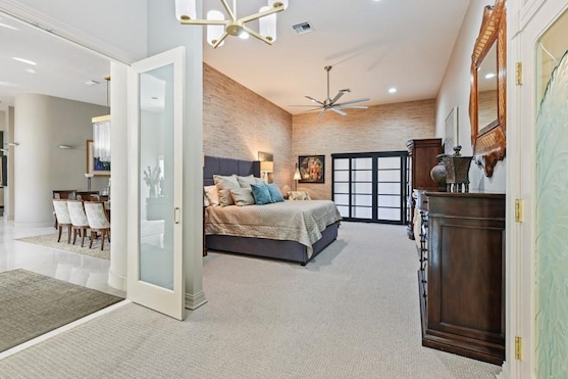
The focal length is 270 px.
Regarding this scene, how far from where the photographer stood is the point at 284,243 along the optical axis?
13.1 ft

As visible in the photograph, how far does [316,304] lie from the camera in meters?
2.68

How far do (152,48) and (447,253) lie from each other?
3238 millimetres

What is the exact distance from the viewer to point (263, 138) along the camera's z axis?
7.18 m

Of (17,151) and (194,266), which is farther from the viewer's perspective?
(17,151)

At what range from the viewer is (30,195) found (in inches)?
267

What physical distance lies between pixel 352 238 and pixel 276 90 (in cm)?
393

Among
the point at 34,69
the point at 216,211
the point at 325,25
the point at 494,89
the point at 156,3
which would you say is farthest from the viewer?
the point at 34,69

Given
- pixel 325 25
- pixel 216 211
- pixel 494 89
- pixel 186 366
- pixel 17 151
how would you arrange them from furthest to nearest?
pixel 17 151, pixel 216 211, pixel 325 25, pixel 494 89, pixel 186 366

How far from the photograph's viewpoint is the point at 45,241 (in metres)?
5.29

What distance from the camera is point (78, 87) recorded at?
6.36 metres

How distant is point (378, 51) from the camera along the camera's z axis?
454cm

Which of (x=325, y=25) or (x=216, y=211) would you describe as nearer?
(x=325, y=25)

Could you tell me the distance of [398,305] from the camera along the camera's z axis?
2.65 meters

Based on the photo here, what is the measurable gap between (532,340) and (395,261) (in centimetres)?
284

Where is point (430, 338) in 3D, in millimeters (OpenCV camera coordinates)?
(1084, 1098, 2007)

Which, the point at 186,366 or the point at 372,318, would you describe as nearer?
the point at 186,366

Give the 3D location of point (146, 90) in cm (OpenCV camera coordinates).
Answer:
(-135, -97, 263)

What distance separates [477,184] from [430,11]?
230 cm

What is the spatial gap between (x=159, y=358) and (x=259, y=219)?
7.83ft

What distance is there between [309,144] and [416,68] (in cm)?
392

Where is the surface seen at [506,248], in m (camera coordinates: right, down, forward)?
(1.33, 0.35, 1.63)

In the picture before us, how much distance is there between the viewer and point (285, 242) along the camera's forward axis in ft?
13.0
